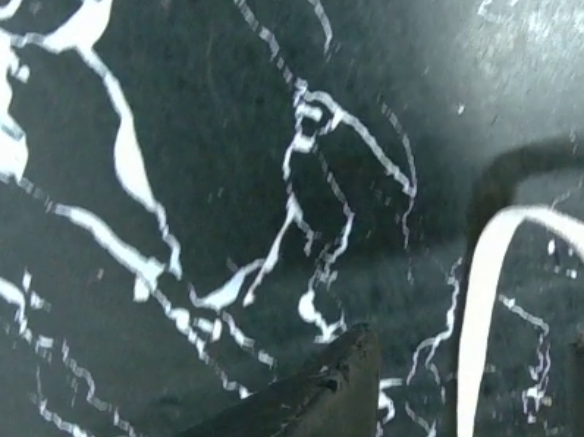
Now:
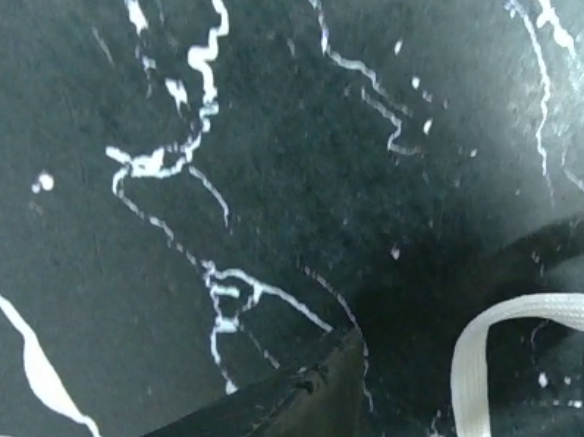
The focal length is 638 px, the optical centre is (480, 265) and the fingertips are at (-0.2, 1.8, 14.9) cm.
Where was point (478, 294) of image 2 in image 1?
[518, 159]
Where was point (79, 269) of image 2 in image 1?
[188, 64]
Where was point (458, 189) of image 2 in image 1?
[526, 62]
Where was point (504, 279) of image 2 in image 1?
[542, 150]
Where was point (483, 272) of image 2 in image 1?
[527, 140]
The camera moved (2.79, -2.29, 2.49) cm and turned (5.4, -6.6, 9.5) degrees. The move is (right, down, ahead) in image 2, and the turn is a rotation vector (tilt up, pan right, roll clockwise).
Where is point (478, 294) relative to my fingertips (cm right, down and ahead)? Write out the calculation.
Same point in image 1: (518, 159)
Lens distortion: small
Without the rotation = (518, 159) rotated by (-5.4, 6.6, -9.5) degrees = (578, 208)
Disparity in x = 578 − 478 = 100 px
Pixels from centre = 578 − 480 = 98 px
Depth = (focal length × move right − pixels from centre × move ahead) ÷ disparity = (638 × 2.79 − 98 × 2.49) ÷ 100 = (1780.02 − 244.02) ÷ 100 = 1536 ÷ 100 = 15.4 cm
Right of the camera = (x − centre x) × depth ÷ focal length = (478 − 480) × 15.4 ÷ 638 = 0.0 cm
Down from the camera = (y − centre y) × depth ÷ focal length = (294 − 265) × 15.4 ÷ 638 = 0.7 cm
Offset = (right, down, depth) − fingertips = (0.0, 0.7, 15.4) − (-0.2, 1.8, 14.9) = (0.2, -1.1, 0.5) cm
Between the fingers? maybe
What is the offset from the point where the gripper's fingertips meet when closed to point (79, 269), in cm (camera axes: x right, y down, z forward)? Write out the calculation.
Same point in image 1: (188, 64)
Lens distortion: small
Without the rotation = (188, 64) rotated by (-5.4, 6.6, -9.5) degrees = (256, 177)
Disparity in x = 256 − 79 = 177 px
Pixels from centre = 256 − 480 = -224 px
Depth = (focal length × move right − pixels from centre × move ahead) ÷ disparity = (638 × 2.79 − (-224) × 2.49) ÷ 177 = (1780.02 − (-557.76)) ÷ 177 = 2337.78 ÷ 177 = 13.2 cm
Right of the camera = (x − centre x) × depth ÷ focal length = (79 − 480) × 13.2 ÷ 638 = -8.3 cm
Down from the camera = (y − centre y) × depth ÷ focal length = (269 − 265) × 13.2 ÷ 638 = 0.1 cm
Offset = (right, down, depth) − fingertips = (-8.3, 0.1, 13.2) − (-0.2, 1.8, 14.9) = (-8.1, -1.7, -1.7) cm
Between the fingers? no
